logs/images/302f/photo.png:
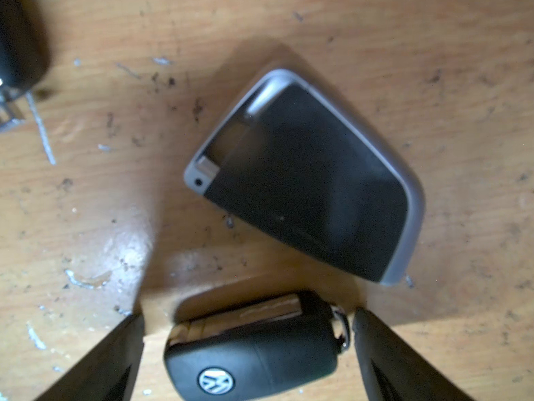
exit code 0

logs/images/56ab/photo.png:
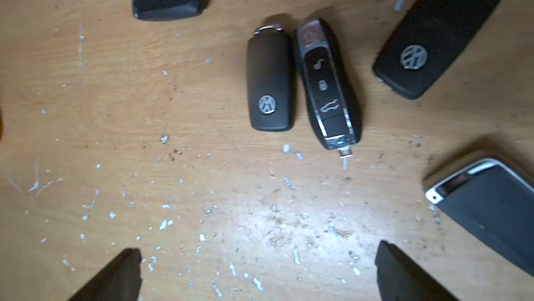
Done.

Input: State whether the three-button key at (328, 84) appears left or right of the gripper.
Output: right
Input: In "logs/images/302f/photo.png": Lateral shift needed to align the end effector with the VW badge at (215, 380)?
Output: 1.1 cm to the left
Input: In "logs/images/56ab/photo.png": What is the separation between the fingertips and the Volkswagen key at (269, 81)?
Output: 10.5 cm
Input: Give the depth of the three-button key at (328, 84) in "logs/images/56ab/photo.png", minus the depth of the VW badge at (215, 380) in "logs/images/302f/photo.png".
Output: 6.8 cm
